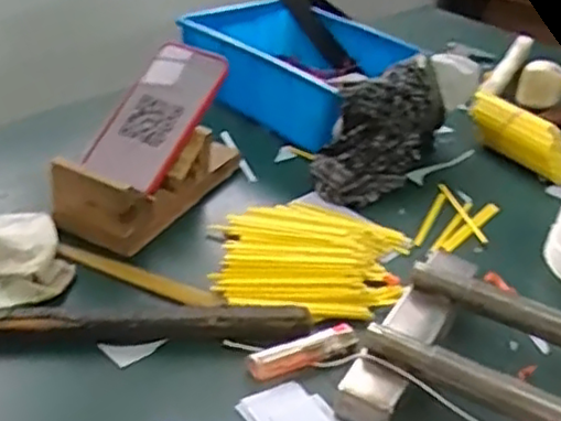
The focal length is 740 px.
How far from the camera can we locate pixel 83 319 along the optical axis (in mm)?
515

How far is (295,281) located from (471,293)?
0.436 ft

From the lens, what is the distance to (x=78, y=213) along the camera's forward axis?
1.991ft

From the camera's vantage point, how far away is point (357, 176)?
2.384 ft

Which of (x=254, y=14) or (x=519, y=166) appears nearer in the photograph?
(x=519, y=166)

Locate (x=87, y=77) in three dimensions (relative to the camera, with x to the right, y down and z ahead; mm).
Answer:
(-425, -293, 1610)

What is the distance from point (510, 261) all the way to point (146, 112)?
361mm

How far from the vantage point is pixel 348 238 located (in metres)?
0.643

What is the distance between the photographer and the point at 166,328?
0.525m

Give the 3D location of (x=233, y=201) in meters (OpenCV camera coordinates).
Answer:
(-0.045, -0.009, 0.701)

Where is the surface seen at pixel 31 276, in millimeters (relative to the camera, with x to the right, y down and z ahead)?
(-187, 49, 547)

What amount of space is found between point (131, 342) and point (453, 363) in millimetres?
220

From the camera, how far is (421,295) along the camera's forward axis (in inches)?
22.90

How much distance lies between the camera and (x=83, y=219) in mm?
607

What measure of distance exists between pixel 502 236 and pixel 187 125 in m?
0.315

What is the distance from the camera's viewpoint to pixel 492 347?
573mm

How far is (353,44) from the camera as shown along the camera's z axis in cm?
91.9

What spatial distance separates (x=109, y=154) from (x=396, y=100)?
0.966 feet

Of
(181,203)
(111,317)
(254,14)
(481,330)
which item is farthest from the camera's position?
(254,14)

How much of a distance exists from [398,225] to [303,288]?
16.2 cm

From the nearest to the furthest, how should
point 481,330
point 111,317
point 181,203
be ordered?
point 111,317
point 481,330
point 181,203

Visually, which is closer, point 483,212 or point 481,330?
point 481,330
